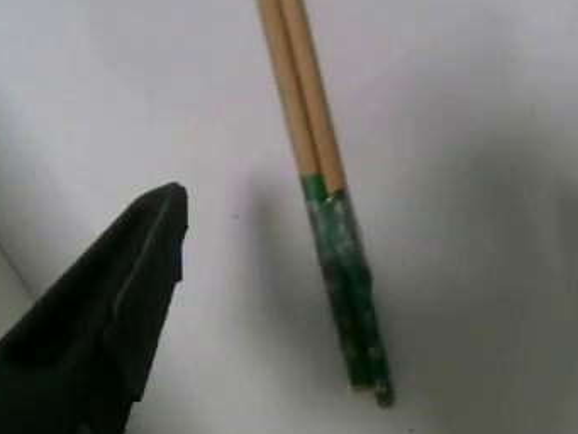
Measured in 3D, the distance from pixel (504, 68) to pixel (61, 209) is 16 cm.
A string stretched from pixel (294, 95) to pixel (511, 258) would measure 9 cm.
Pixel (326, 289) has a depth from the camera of 19 cm.
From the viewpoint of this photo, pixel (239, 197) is 19 cm away.
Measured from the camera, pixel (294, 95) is 18 cm away.
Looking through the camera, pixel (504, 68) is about 18 cm away.
